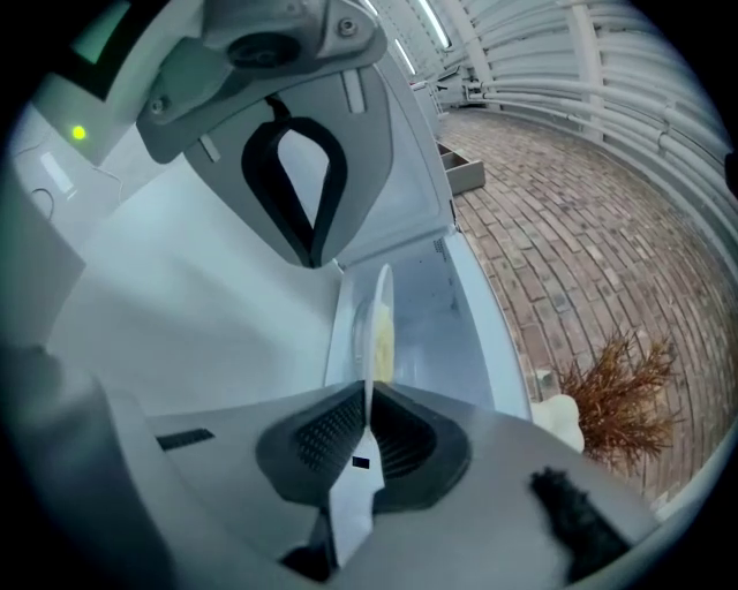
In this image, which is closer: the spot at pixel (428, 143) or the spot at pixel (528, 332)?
The spot at pixel (428, 143)
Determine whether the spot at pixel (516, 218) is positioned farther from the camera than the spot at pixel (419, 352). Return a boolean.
True
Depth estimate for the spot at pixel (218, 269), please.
0.15 meters
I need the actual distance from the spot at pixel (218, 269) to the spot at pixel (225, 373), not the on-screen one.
0.11 meters
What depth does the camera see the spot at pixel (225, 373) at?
0.13 meters
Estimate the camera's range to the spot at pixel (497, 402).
0.12 meters
